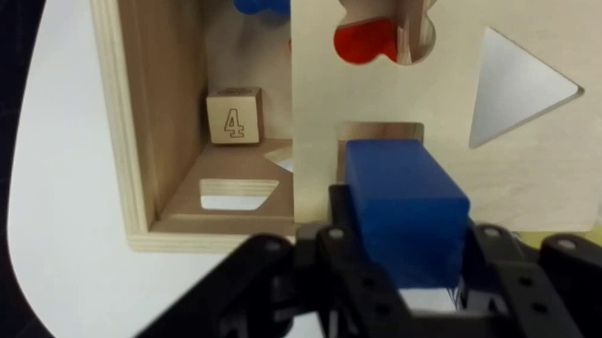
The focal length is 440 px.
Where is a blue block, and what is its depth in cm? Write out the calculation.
Location: (404, 205)
Opposite edges: (356, 213), (468, 213)
Apparent span = 468 - 356 = 112 px
True span ≈ 3.2 cm
Distance = focal length · true span / apparent span = 440 · 3.2 / 112 = 12.6 cm
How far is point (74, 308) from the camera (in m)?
0.37
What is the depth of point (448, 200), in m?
0.12
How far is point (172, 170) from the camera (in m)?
0.22
